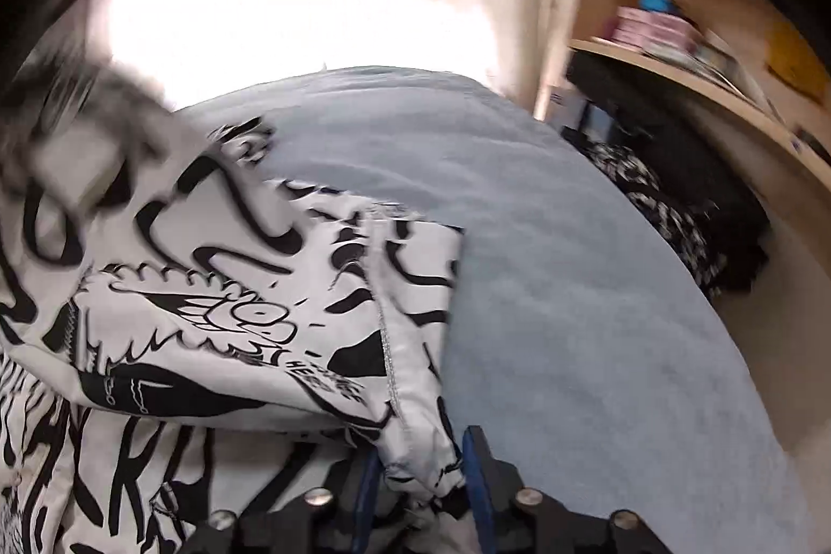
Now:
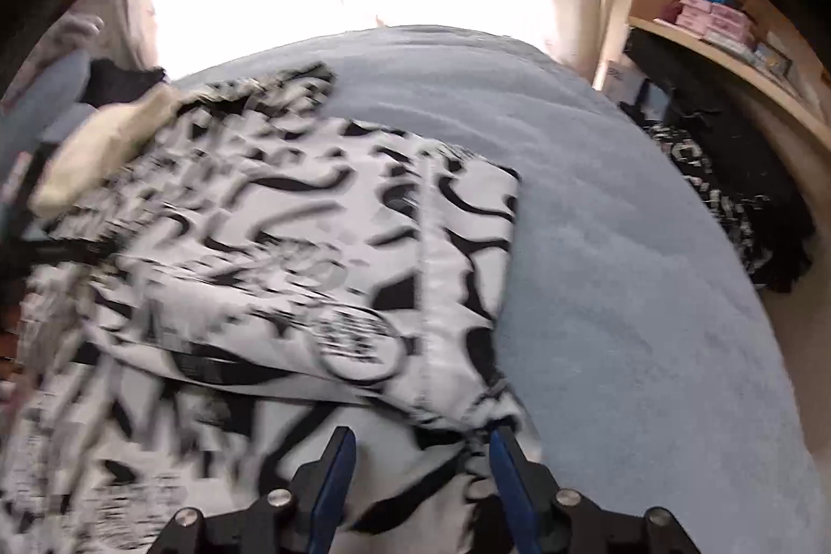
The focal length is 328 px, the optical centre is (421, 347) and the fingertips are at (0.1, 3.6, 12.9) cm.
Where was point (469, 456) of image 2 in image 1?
[411, 533]
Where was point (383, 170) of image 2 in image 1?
[332, 235]
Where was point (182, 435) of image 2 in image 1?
[146, 524]
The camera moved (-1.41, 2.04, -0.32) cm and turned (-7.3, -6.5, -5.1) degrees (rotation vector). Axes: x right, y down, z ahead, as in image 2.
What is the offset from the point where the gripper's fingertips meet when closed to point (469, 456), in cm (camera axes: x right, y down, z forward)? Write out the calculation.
In image 1: (411, 533)
Lens distortion: too large to triangulate
Depth ≈ 13.4 cm
Right of the camera ≈ 2.1 cm
Down from the camera ≈ 4.7 cm
Offset = (right, down, depth) - fingertips = (2.1, 4.7, 13.4) - (0.1, 3.6, 12.9) = (2.0, 1.1, 0.5) cm
Between the fingers? maybe
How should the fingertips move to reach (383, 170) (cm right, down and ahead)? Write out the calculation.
In image 1: (332, 235)
Lens distortion: too large to triangulate
Depth ≈ 24.4 cm
Right of the camera ≈ -3.2 cm
Down from the camera ≈ -14.7 cm
Offset = (right, down, depth) - fingertips = (-3.2, -14.7, 24.4) - (0.1, 3.6, 12.9) = (-3.3, -18.3, 11.5) cm
Between the fingers? no
